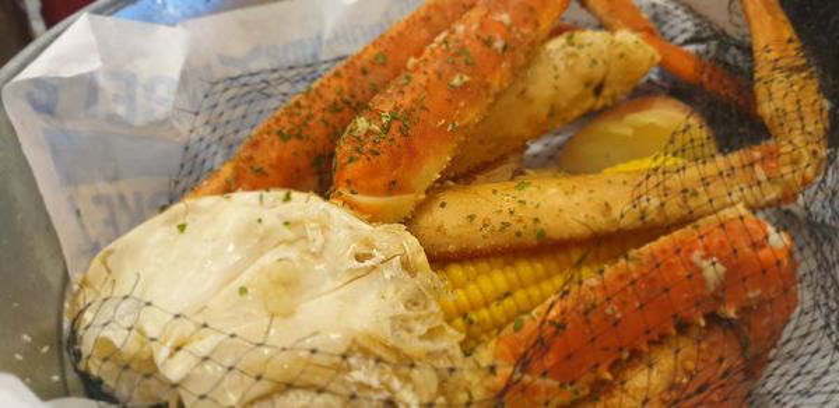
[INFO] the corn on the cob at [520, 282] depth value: 50.5 cm.
